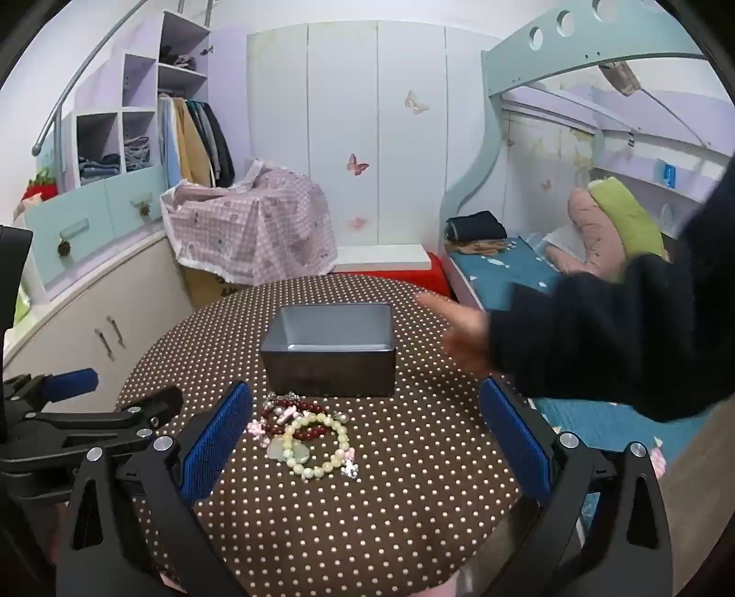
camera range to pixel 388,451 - 0.248 m
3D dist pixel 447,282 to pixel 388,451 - 1.362 m
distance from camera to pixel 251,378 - 0.343 m
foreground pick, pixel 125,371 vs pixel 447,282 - pixel 125,371
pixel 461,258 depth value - 1.420 m
